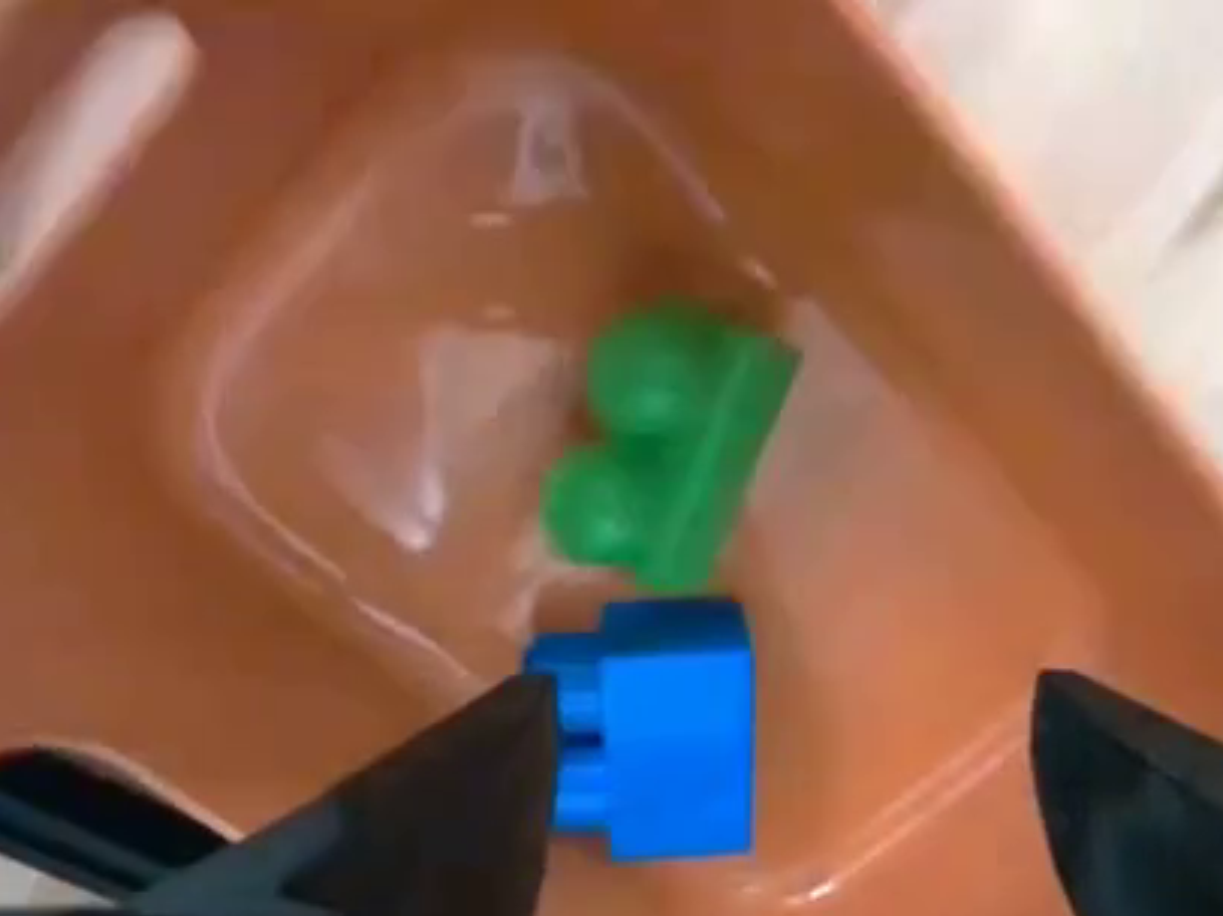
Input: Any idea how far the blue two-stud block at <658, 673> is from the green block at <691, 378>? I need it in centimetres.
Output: 7 cm.
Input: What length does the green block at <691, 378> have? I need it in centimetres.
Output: 7 cm.
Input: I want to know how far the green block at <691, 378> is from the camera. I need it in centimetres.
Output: 22 cm.
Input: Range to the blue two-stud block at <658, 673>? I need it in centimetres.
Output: 23 cm.
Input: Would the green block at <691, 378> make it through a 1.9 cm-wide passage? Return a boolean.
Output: False
